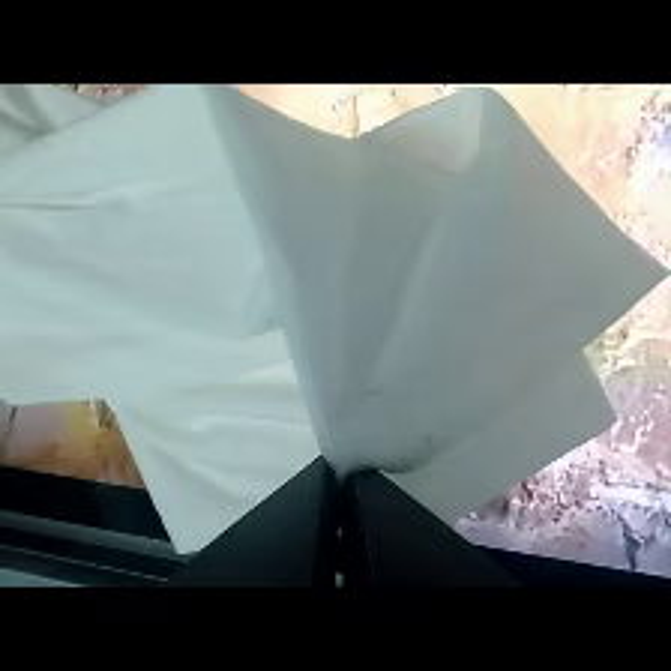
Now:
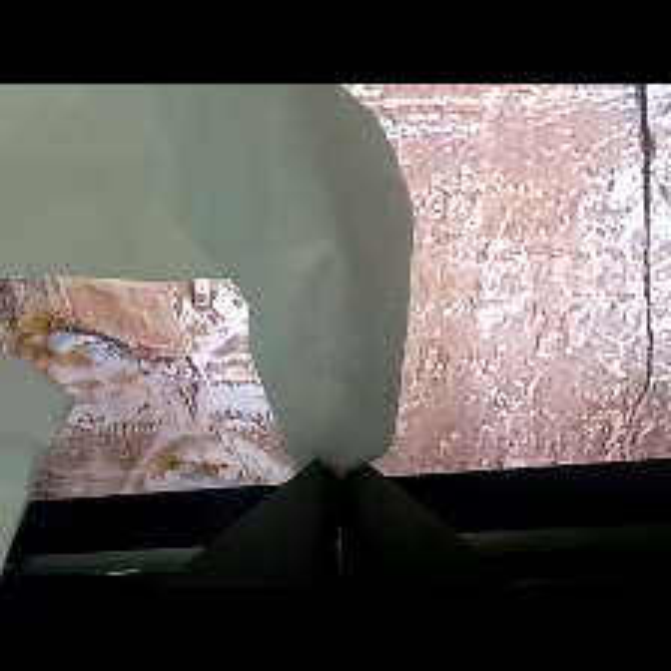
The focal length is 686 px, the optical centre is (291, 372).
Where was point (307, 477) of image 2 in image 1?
on the gripper
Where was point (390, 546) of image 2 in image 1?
on the gripper
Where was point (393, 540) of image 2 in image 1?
on the gripper
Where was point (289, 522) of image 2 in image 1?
on the gripper
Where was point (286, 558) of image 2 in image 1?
on the gripper
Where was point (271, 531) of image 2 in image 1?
on the gripper
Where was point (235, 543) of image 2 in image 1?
on the gripper
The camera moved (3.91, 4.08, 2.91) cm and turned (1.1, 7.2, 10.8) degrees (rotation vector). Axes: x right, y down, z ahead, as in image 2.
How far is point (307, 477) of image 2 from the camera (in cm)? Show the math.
Match in image 1: it moves with the camera, so can't triangulate
Depth by eye ≈ 14.8 cm
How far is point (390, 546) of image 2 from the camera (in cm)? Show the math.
Match in image 1: it moves with the camera, so can't triangulate
Depth by eye ≈ 11.4 cm
